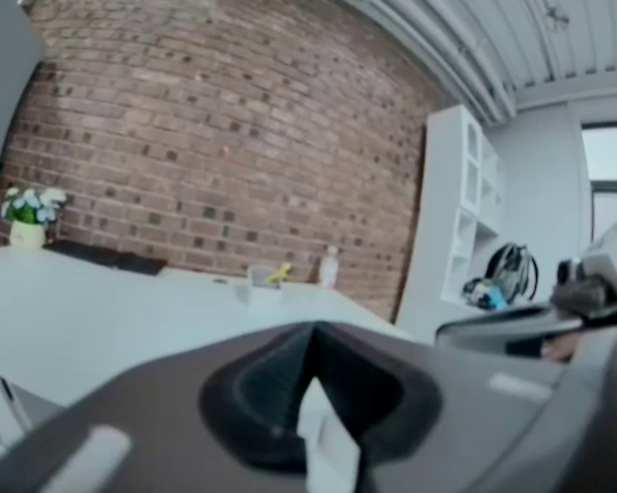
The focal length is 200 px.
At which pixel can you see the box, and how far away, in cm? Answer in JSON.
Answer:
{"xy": [266, 277], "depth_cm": 62.3}

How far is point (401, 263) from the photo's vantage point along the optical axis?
1.172 meters

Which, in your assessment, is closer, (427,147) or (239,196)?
(239,196)

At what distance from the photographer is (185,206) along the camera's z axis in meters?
0.632

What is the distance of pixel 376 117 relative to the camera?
0.929m

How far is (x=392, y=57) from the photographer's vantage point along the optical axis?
0.925 meters

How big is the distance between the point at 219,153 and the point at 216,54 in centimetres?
43.5

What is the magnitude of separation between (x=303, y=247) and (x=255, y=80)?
74.1 cm

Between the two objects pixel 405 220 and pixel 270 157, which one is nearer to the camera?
pixel 270 157

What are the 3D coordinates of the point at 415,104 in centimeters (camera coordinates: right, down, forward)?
(74.1, -95.9, 106.3)

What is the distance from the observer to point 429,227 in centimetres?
102.9

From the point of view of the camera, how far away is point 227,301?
52.4 centimetres

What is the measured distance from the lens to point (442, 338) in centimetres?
13.3

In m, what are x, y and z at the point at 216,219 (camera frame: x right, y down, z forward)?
(-0.336, -0.095, 0.690)

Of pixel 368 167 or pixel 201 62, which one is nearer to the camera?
pixel 201 62

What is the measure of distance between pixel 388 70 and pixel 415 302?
1428 mm

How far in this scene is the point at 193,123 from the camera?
0.585 metres

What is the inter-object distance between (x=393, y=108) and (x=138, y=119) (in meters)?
1.282
